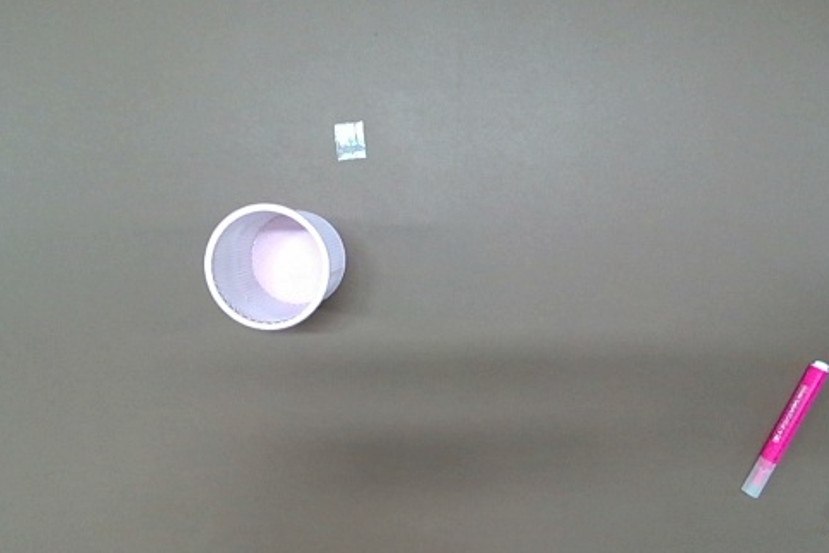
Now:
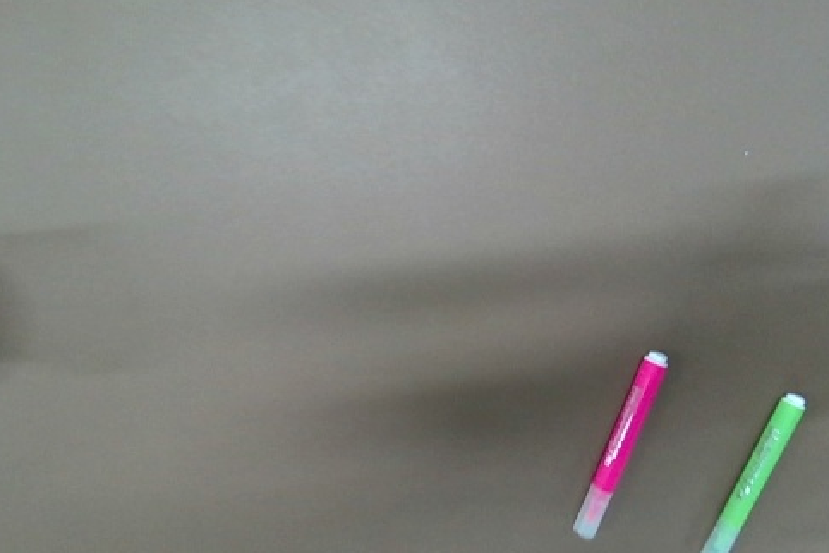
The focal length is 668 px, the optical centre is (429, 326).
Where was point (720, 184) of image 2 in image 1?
out of view
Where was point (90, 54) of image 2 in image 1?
[458, 109]
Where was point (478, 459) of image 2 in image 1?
[678, 427]
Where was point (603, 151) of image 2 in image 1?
[800, 213]
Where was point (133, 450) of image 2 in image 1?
[427, 392]
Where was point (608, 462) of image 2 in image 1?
[776, 440]
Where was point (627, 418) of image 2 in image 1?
[795, 408]
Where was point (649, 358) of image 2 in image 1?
[816, 365]
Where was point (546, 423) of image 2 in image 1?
[732, 406]
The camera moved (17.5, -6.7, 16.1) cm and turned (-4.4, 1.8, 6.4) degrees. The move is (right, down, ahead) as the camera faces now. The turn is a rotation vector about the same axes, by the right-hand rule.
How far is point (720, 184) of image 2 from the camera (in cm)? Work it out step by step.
Match in image 1: out of view, so can't triangulate
Depth by eye ≈ 39.8 cm
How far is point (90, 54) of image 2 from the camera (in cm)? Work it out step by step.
Match in image 1: (458, 109)
Lens distortion: small
Corrected for the turn = (458, 109) rotated by (4.4, -1.8, -6.4) degrees = (410, 50)
Parallax in x = 410 - 90 = 320 px
Pixels from centre = 410 - 429 = -19 px
Depth = (focal length * move right - pixels from centre * move ahead) / parallax = (668 * 17.5 - (-19) * 16.1) / 320 = (11690 - (-305.9)) / 320 = 11995.9 / 320 = 37.5 cm
